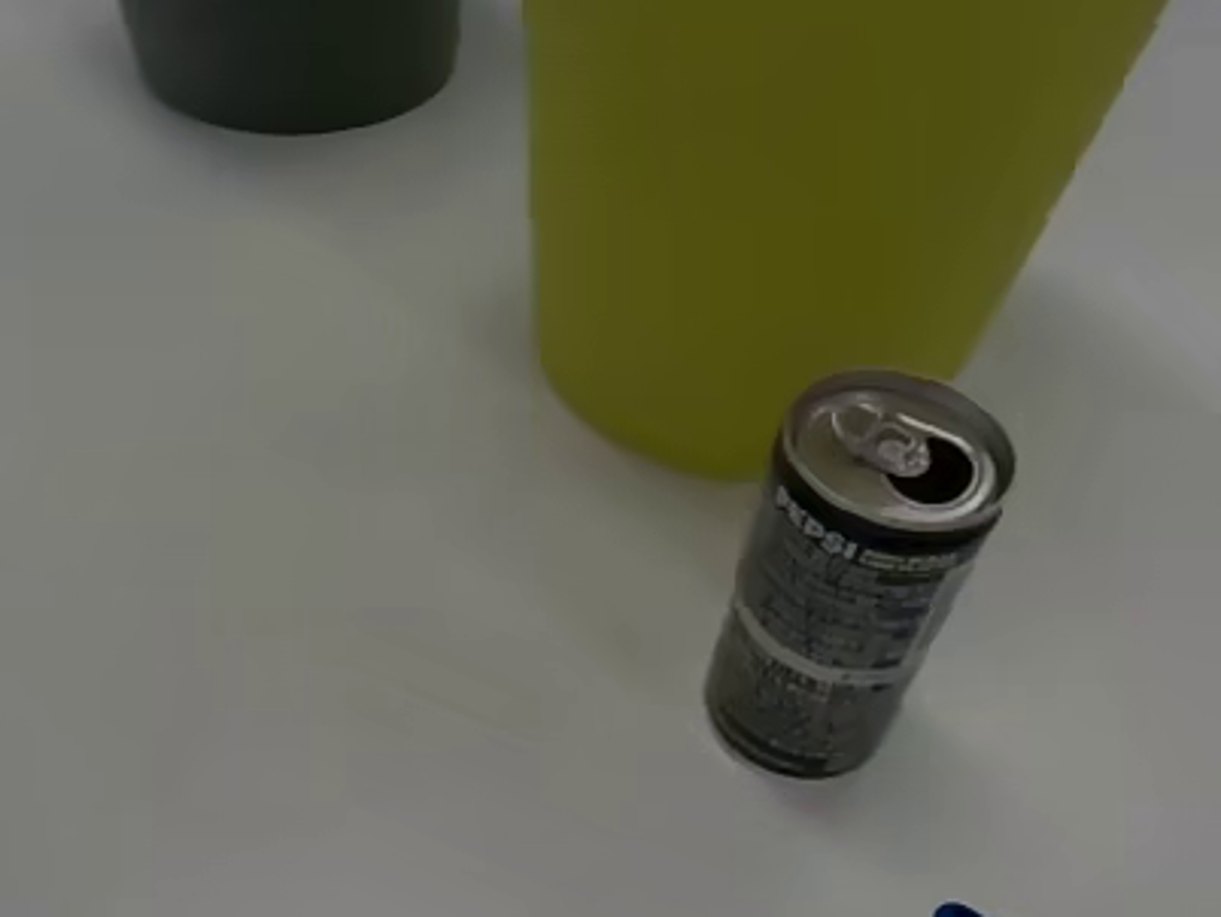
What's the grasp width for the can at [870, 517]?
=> 4.8 centimetres
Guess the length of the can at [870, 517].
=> 10.9 centimetres
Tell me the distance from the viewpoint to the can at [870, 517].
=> 25.6 centimetres
